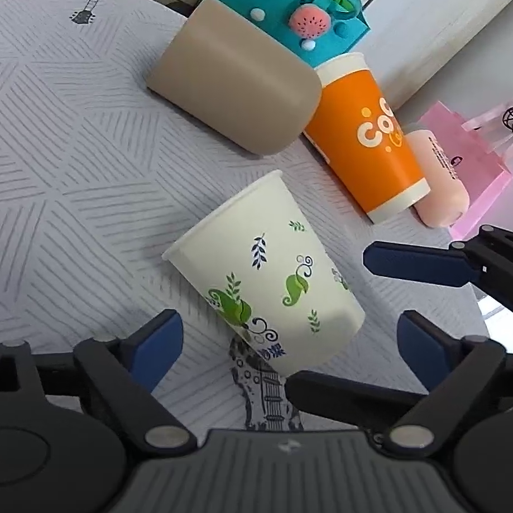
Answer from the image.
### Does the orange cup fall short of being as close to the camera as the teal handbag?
No

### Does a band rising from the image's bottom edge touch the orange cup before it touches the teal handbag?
Yes

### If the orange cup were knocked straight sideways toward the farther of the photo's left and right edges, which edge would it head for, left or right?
Left

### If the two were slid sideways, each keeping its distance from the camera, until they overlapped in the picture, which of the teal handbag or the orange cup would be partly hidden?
The teal handbag

